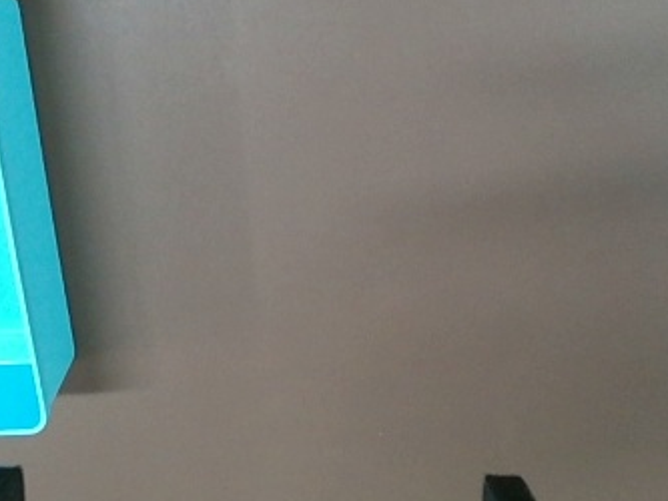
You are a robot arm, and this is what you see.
Operator: Guess how far the bin at column 47, row 257 is from the lens. Report lengths in cm.
Robot: 59.1 centimeters
Operator: How far from the camera would you say pixel column 127, row 429 is? Report lengths in cm.
Robot: 67.3 centimeters
Operator: dist the bin at column 47, row 257 to pixel column 273, row 339? Report lengths in cm.
Robot: 19.3 centimeters
